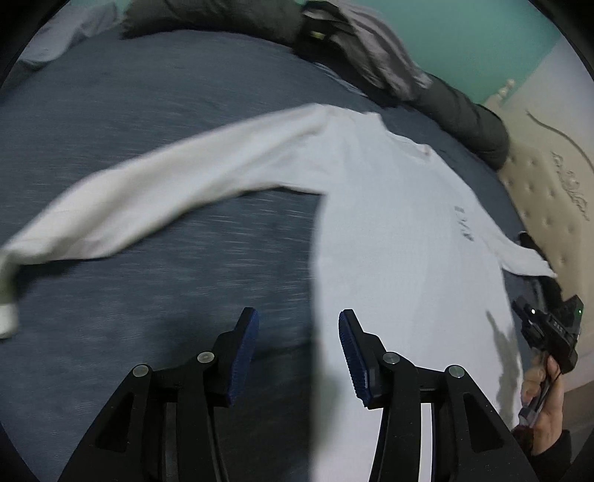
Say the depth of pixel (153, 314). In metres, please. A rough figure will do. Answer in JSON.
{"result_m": 0.13}
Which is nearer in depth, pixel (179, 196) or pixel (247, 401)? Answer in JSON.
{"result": "pixel (247, 401)"}
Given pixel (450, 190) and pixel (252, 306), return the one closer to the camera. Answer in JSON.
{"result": "pixel (252, 306)"}
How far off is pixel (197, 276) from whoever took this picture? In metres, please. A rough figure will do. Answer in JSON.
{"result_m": 0.16}
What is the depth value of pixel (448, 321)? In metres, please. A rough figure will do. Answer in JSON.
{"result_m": 0.24}
